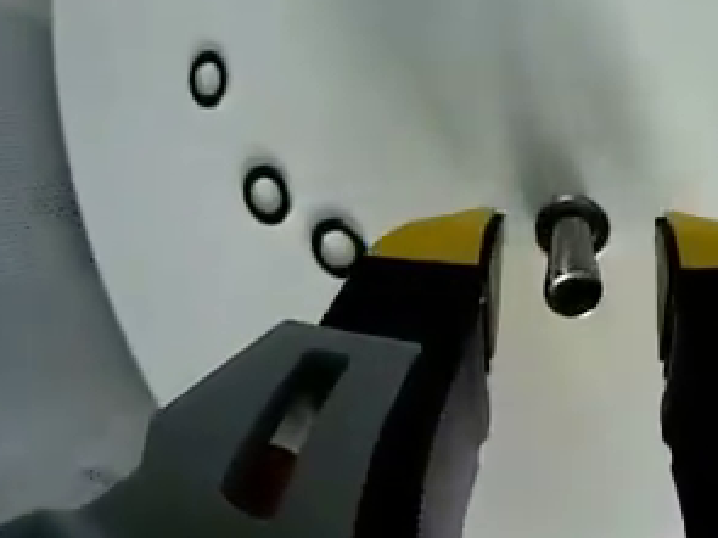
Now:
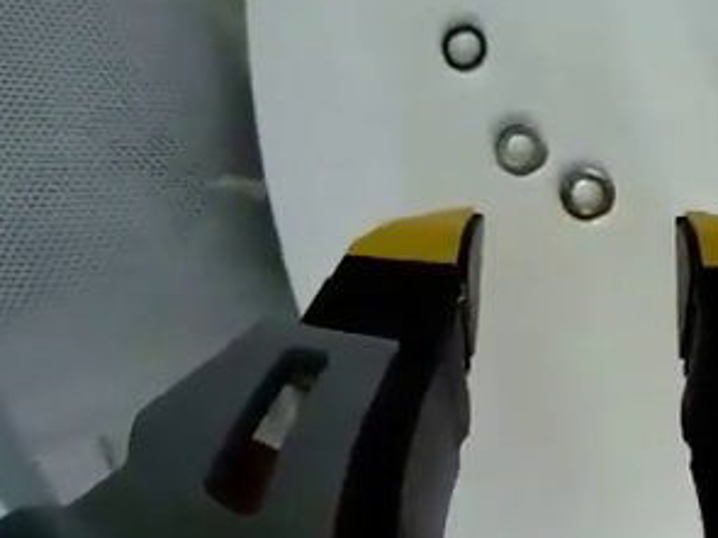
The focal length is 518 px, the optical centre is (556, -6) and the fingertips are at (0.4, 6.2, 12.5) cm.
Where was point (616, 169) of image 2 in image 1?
[367, 211]
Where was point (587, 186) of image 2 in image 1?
[338, 231]
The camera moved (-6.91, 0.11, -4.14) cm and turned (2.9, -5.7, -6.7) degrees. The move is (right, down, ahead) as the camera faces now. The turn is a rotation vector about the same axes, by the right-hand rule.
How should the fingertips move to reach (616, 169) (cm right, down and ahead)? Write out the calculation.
Match in image 1: (367, 211)
Lens distortion: too large to triangulate
Depth ≈ 17.6 cm
Right of the camera ≈ 2.1 cm
Down from the camera ≈ 6.2 cm
Offset = (right, down, depth) − fingertips = (2.1, 6.2, 17.6) − (0.4, 6.2, 12.5) = (1.7, 0.0, 5.1) cm
If I closed now, would that point be between the fingertips? no
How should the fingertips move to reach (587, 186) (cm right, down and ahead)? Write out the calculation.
Match in image 1: (338, 231)
Lens distortion: too large to triangulate
Depth ≈ 17.5 cm
Right of the camera ≈ 1.1 cm
Down from the camera ≈ 6.8 cm
Offset = (right, down, depth) − fingertips = (1.1, 6.8, 17.5) − (0.4, 6.2, 12.5) = (0.7, 0.6, 5.0) cm
If I closed now, would that point be between the fingertips? no
